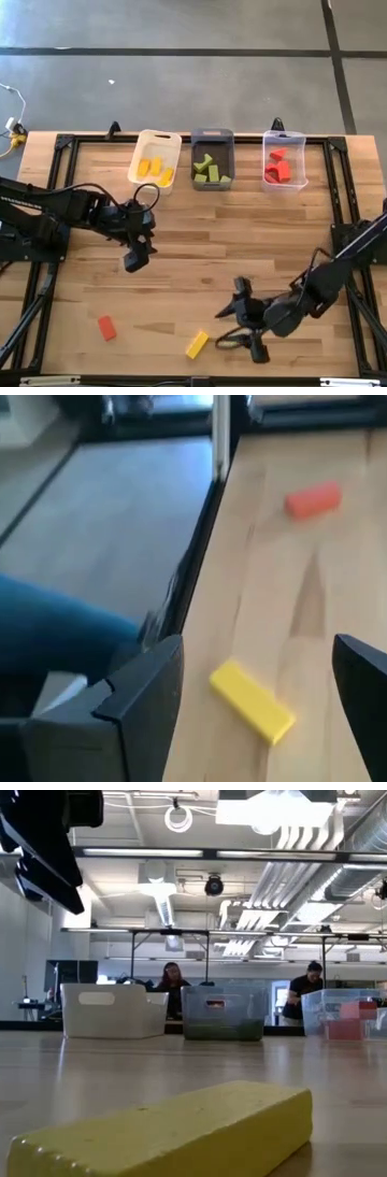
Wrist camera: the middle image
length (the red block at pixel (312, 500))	6.9 centimeters.
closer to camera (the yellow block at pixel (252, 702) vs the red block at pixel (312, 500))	The yellow block.
